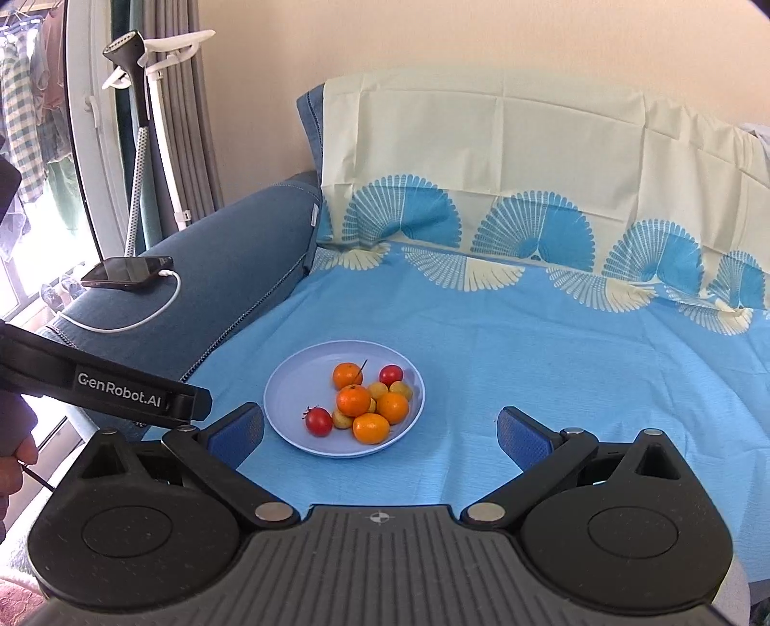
Prompt: How wide do my fingers need to spread to hold the small orange fruit located at <354, 398> in cm? A rough figure will do. Just the number.
Response: 4

Prompt: Measure the width of the pale blue plate located at <301, 383> from the image. (in cm) A rough figure will do. Just the number.
Response: 20

Prompt: Need depth of the pale blue plate located at <301, 383> from the camera. (in cm) A rough figure will do. Just the number.
Response: 46

